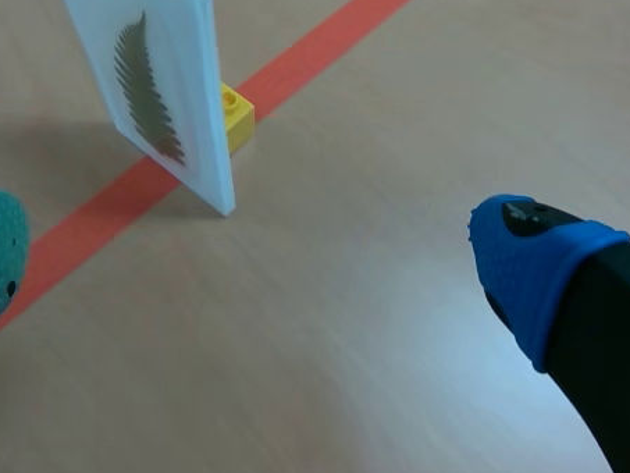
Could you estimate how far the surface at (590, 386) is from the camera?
8.6 cm
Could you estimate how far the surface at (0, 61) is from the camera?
24.5 cm
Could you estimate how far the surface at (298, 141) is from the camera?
23.8 cm
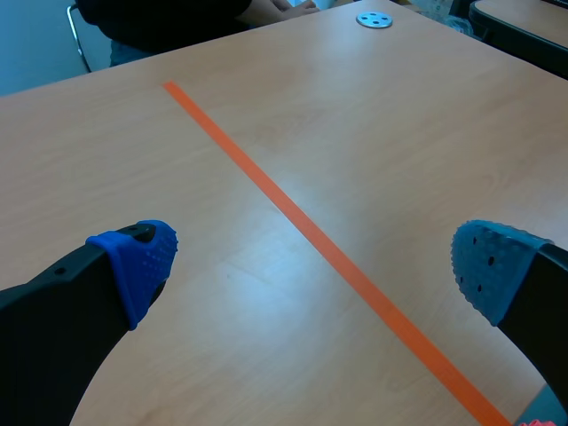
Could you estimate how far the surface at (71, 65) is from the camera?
96.2 cm
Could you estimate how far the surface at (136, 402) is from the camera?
26.3 cm
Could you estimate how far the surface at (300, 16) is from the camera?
69.6 cm
